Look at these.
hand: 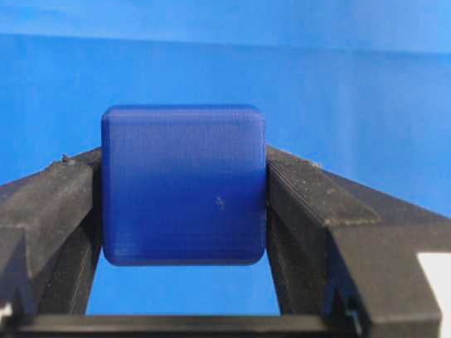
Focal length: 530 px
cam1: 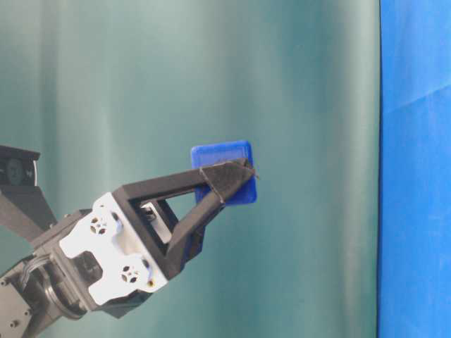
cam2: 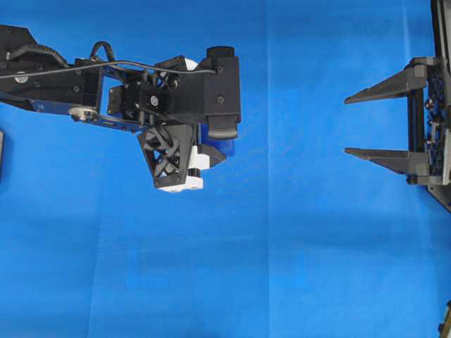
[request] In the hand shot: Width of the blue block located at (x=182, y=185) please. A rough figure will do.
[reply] Approx. 4 cm.
